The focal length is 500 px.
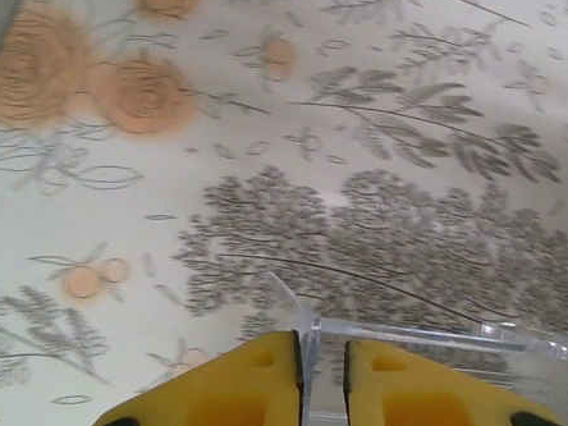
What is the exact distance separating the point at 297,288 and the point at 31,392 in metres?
0.094

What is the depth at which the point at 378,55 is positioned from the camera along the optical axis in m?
0.189

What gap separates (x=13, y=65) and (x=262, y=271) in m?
0.113

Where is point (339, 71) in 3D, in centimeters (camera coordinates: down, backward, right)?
(-5.5, -18.7, 2.1)

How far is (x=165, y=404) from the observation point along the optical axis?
70 mm

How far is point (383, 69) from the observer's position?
189 mm

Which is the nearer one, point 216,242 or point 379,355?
point 379,355

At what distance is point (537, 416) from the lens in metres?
0.062

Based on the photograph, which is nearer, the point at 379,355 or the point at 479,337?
the point at 379,355

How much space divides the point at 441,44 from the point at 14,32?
0.521 feet

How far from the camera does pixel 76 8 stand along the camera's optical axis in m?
0.178

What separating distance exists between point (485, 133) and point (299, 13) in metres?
0.087

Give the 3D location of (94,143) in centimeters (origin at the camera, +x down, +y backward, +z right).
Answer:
(-2.4, -17.7, -6.6)

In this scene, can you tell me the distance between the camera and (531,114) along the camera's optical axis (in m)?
0.195

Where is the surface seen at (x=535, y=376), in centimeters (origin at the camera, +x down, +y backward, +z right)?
(6.4, -19.2, 9.8)

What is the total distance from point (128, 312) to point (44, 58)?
0.308 ft

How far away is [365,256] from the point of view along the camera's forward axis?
18.6 centimetres

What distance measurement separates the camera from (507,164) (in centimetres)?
19.3

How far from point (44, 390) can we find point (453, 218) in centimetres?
15.6

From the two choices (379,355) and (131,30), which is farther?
(131,30)

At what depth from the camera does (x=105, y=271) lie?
0.176 m
